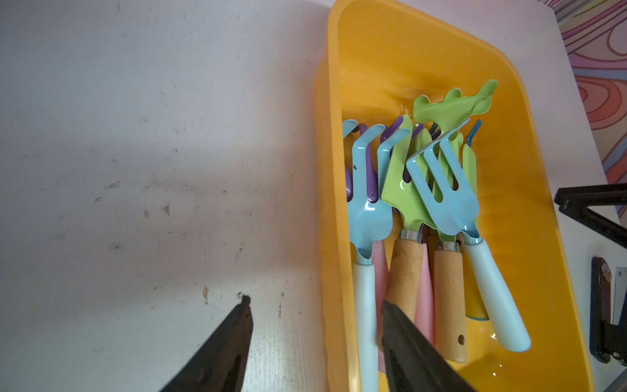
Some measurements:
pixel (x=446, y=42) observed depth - 22 centimetres
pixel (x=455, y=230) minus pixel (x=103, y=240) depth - 7 centimetres
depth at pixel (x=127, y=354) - 13 centimetres
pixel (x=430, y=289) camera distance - 20 centimetres
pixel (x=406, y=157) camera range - 21 centimetres
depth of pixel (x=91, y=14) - 16 centimetres
